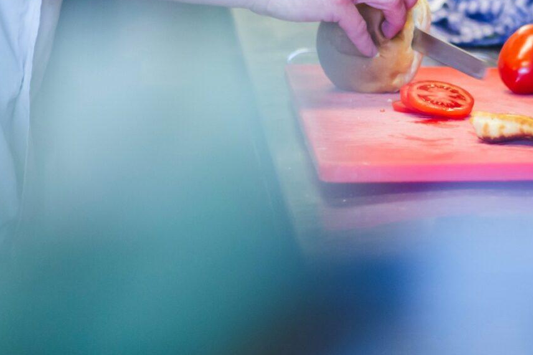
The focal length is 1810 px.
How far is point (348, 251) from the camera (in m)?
1.554
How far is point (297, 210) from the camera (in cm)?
163.7
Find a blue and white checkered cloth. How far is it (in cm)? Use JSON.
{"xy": [503, 4], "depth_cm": 229.6}
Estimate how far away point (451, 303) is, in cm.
147.4
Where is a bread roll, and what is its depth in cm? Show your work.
Pixel: (378, 65)
Edges: (322, 68), (431, 23)
Span in the image = sqrt((431 - 322)^2 + (68 - 23)^2) = 118 px
True span: about 12.4 cm
Distance = focal length * true span / span in the image = 1810 * 12.4 / 118 = 190.2 cm
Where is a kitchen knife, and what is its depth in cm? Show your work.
Pixel: (448, 54)
Edges: (412, 37), (485, 72)
Span in the image = sqrt((485 - 412)^2 + (72 - 37)^2) = 81 px
True span: about 8.9 cm
Distance = focal length * true span / span in the image = 1810 * 8.9 / 81 = 198.9 cm
